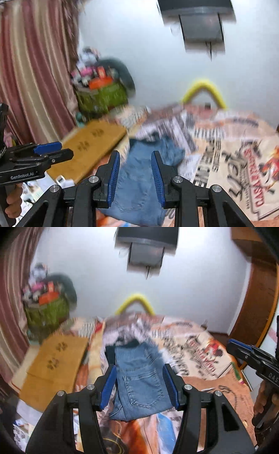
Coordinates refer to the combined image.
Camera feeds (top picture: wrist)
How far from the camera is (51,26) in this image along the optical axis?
120.1 centimetres

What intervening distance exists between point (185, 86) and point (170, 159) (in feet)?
3.793

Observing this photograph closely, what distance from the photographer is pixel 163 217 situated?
0.753 feet

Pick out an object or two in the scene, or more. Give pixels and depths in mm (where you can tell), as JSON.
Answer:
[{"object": "striped curtain", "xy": [18, 67]}, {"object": "jeans", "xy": [144, 186], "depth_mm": 320}]

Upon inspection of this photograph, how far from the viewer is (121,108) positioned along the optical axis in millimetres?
1132

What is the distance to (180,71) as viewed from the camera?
4.317ft

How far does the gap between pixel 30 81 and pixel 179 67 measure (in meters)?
1.692

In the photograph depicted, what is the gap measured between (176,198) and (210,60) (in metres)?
1.371

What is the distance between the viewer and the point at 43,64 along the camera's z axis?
3.931ft

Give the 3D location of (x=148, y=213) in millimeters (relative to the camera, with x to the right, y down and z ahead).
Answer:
(24, 233, 238)

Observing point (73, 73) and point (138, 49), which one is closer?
point (138, 49)

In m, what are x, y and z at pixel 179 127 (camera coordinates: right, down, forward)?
(0.194, 0.066, 0.611)

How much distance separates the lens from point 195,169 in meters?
0.345

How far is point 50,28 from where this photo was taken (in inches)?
46.40

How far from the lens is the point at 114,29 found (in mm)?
1426

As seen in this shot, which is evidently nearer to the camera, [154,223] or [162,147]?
[154,223]

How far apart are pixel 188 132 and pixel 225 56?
38.81 inches

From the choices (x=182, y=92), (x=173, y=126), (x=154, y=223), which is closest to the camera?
(x=154, y=223)
